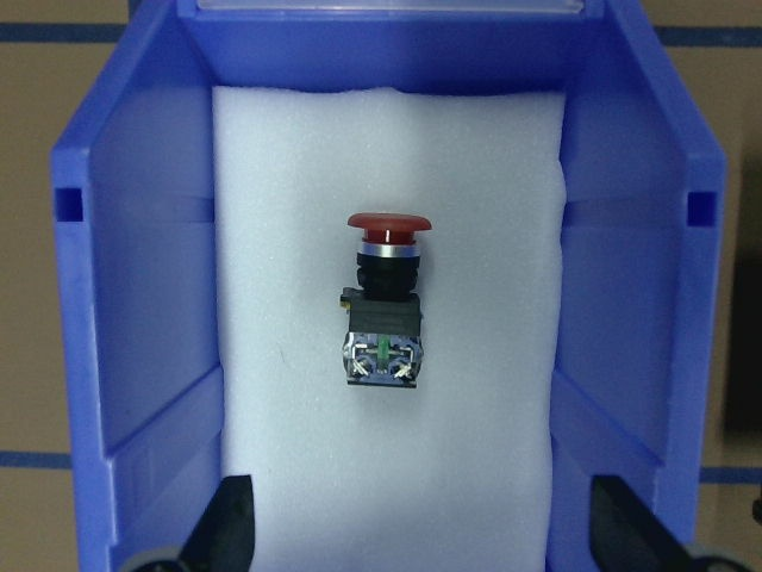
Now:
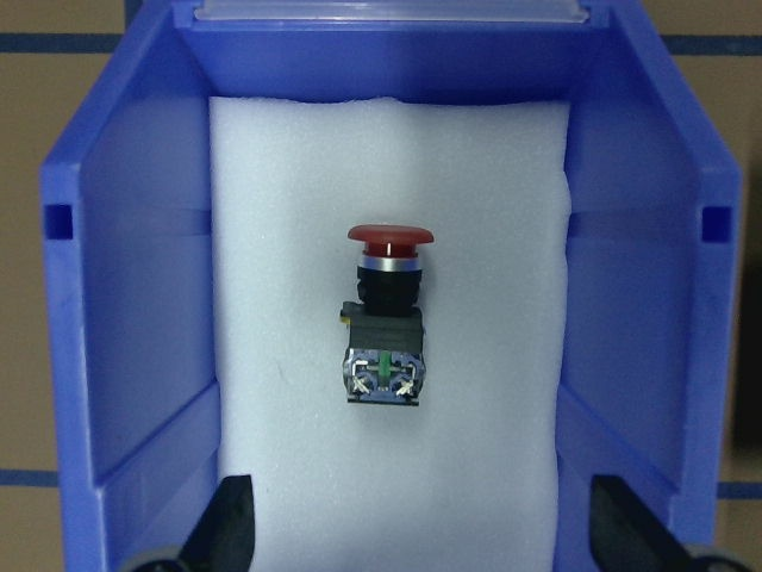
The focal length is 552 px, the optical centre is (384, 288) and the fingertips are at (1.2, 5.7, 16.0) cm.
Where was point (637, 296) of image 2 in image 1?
[627, 280]
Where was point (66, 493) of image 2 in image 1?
[78, 464]
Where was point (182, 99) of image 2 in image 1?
[186, 89]
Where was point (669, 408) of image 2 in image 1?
[656, 386]
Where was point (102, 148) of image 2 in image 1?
[110, 135]
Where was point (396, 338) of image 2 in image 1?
[395, 322]
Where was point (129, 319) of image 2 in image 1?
[136, 301]
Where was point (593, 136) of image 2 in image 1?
[588, 126]
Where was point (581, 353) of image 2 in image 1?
[574, 338]
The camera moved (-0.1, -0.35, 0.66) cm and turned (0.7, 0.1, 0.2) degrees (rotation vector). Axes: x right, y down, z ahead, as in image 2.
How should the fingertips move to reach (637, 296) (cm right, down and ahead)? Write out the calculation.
In image 1: (627, 280)
Lens distortion: small
With the camera's turn undone = (627, 280) rotated by (-0.7, -0.1, -0.2) degrees = (626, 286)
Shift in x = 626 − 637 = -11 px
Pixels from centre = 626 − 384 = 242 px
Depth = (focal length × move right − pixels from centre × move ahead) / shift = (552 × (-0.1) − 242 × 0.66) / (-11) = (-55.2 − 159.72) / (-11) = -214.92 / (-11) = 19.5 cm
Right of the camera = (x − centre x) × depth / focal length = (637 − 384) × 19.5 / 552 = 8.9 cm
Down from the camera = (y − centre y) × depth / focal length = (296 − 288) × 19.5 / 552 = 0.3 cm
From the fingertips = (right, down, depth) − fingertips = (8.9, 0.3, 19.5) − (1.2, 5.7, 16.0) = (7.7, -5.4, 3.5) cm
If I closed now, would that point be between the fingertips? no
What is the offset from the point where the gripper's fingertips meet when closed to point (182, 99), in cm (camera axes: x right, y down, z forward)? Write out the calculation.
In image 1: (186, 89)
Lens distortion: small
With the camera's turn undone = (186, 89) rotated by (-0.7, -0.1, -0.2) degrees = (185, 97)
Shift in x = 185 − 182 = 3 px, too small to triangulate
Depth by eye ≈ 23.2 cm
Right of the camera = (x − centre x) × depth / focal length = (182 − 384) × 23.2 / 552 = -8.5 cm
Down from the camera = (y − centre y) × depth / focal length = (99 − 288) × 23.2 / 552 = -7.9 cm
From the fingertips = (right, down, depth) − fingertips = (-8.5, -7.9, 23.2) − (1.2, 5.7, 16.0) = (-9.7, -13.6, 7.2) cm
If I closed now, would that point be between the fingertips? no
